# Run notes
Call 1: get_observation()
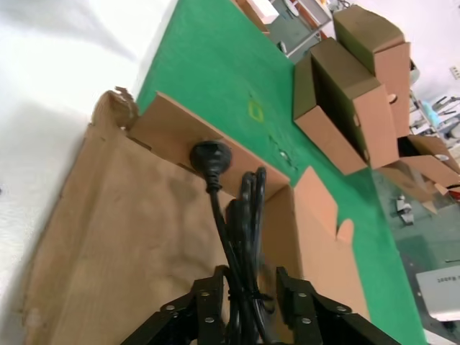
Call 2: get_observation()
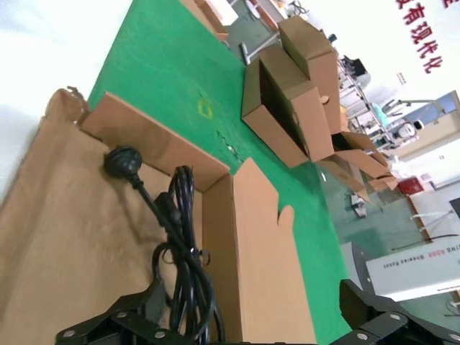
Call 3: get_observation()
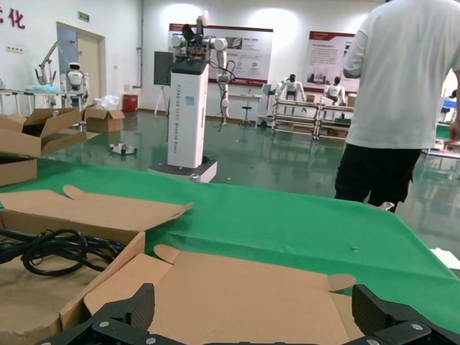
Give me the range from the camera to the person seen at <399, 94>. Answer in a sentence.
In this image, the depth of the person seen at <399, 94> is roughly 122.9cm.
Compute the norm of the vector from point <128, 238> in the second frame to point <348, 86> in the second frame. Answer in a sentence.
The segment joining point <128, 238> in the second frame and point <348, 86> in the second frame has a length of 507.8cm.
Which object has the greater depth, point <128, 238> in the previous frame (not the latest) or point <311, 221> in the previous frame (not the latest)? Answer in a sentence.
Depth comparison of point <128, 238> in the previous frame (not the latest) and point <311, 221> in the previous frame (not the latest): the farther is point <311, 221> in the previous frame (not the latest).
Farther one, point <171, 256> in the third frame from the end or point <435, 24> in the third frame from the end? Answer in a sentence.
Looking at point <171, 256> in the third frame from the end and point <435, 24> in the third frame from the end, the one further back is point <435, 24> in the third frame from the end.
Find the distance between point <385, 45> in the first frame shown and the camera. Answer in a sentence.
The estimated depth of point <385, 45> in the first frame shown from the camera is 41.8cm.
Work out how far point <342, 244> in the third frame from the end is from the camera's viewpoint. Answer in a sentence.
Seen from the camera, point <342, 244> in the third frame from the end lies at a depth of 44.5cm.
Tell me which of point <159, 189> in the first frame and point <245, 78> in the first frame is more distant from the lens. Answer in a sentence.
Comparing point <159, 189> in the first frame with point <245, 78> in the first frame, the object at greater depth is point <245, 78> in the first frame.
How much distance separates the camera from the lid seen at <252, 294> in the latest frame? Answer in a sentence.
The depth of the lid seen at <252, 294> in the latest frame is 37.5cm.
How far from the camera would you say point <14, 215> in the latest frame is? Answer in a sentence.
Relative to the camera, point <14, 215> in the latest frame sits at a depth of 44.7cm.
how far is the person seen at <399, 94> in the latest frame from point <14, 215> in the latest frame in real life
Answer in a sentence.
Point <14, 215> in the latest frame and the person seen at <399, 94> in the latest frame sit about 140.7cm from each other.
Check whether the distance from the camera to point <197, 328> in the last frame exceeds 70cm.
Nope.
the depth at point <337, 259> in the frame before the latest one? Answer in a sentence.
As far as I can tell, point <337, 259> in the frame before the latest one is 61.5cm from the camera.
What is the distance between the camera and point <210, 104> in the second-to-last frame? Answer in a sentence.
Point <210, 104> in the second-to-last frame has a depth from the camera of 51.7cm.
